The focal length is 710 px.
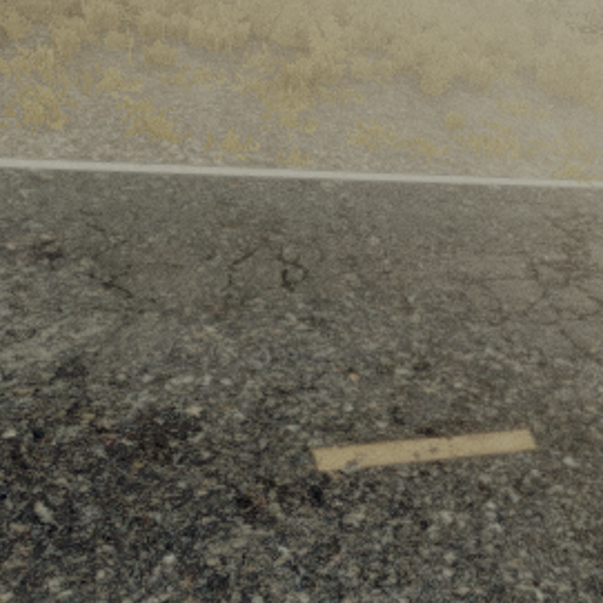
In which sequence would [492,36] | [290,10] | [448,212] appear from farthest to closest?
[492,36] > [290,10] > [448,212]

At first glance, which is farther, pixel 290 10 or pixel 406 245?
pixel 290 10

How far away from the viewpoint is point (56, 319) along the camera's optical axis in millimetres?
5638

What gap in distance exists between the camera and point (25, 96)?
26.8 ft

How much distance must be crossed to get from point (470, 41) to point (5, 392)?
9073 mm

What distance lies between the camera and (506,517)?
508cm

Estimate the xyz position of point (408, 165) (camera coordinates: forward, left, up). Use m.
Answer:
(8.58, -1.33, 1.70)

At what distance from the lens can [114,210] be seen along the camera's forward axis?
675 cm

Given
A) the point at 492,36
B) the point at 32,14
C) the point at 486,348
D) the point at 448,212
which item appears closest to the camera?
the point at 486,348

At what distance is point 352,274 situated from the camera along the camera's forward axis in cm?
664

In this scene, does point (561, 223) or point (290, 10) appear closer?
point (561, 223)

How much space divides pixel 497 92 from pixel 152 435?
8.06 metres

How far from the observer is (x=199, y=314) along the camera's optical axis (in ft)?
19.5

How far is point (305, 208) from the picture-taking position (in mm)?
7315

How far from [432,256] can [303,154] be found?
7.33 feet

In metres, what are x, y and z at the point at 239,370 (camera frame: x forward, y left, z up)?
(5.58, 0.46, -0.50)

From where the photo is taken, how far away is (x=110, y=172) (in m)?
7.21

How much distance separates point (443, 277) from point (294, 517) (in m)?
2.98

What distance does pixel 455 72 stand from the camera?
1055cm

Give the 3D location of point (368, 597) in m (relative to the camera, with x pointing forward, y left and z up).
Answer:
(4.53, -0.42, -1.79)

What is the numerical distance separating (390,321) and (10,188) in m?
3.73

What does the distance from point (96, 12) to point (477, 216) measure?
596cm

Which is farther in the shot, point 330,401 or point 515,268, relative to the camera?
point 515,268
